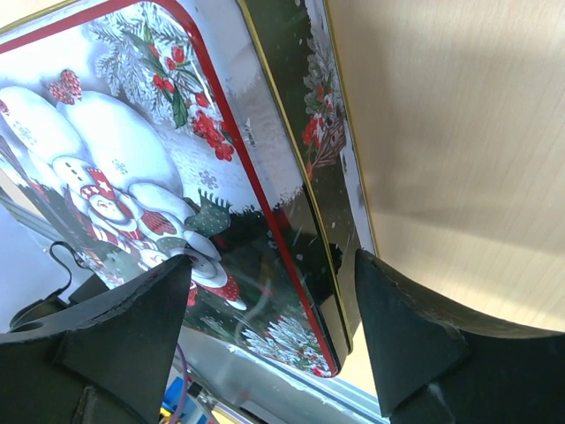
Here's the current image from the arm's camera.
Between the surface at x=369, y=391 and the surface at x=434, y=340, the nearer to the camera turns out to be the surface at x=434, y=340.
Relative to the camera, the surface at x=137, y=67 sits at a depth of four inches.
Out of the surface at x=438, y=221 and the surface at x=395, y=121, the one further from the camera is the surface at x=438, y=221.
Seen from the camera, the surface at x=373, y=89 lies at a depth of five inches.
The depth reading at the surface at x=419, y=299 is four inches.
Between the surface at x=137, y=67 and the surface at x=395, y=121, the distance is four inches.
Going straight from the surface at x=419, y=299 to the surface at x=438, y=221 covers three inches.
